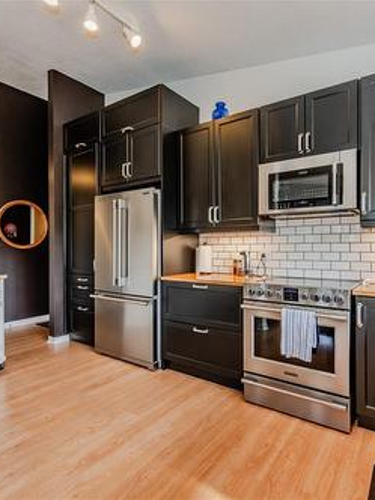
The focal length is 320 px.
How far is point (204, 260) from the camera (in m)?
3.332
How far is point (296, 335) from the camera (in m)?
2.275
